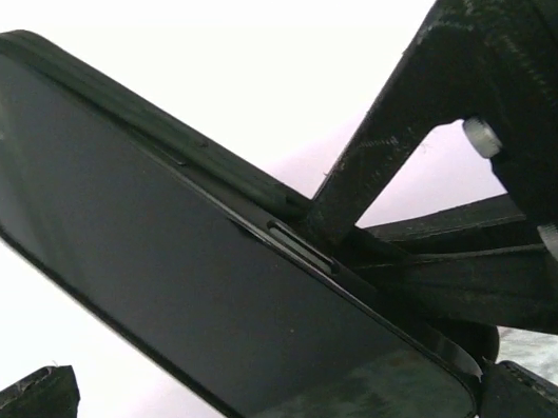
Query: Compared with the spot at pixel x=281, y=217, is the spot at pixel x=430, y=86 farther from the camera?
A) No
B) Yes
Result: A
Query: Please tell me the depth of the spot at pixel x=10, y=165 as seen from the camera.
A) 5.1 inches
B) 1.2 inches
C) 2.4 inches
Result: A
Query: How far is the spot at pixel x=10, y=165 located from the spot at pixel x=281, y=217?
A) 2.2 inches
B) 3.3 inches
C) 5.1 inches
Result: B
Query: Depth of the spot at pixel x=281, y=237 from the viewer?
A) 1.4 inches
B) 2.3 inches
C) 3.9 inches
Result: C
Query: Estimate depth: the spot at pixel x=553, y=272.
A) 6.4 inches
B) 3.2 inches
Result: B
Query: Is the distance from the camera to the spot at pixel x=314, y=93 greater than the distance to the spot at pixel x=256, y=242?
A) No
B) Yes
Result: B
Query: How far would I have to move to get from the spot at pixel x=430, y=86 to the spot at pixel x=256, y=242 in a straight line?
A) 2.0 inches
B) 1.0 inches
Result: A
